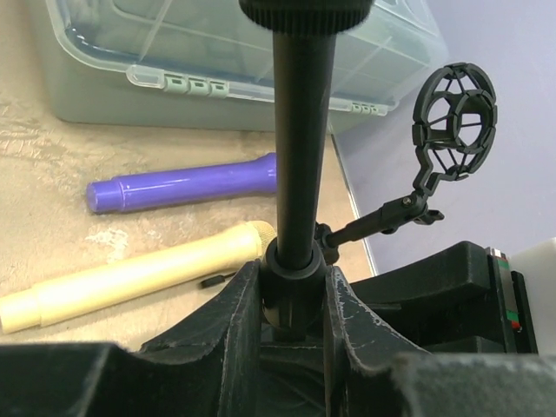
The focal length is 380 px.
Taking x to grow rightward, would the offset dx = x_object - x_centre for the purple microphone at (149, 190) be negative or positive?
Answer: Negative.
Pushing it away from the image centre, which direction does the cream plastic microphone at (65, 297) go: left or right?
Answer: Left.
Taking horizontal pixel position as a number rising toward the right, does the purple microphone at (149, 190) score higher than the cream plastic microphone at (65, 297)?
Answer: Yes.
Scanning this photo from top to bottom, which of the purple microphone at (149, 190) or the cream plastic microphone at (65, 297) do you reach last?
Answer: The cream plastic microphone.
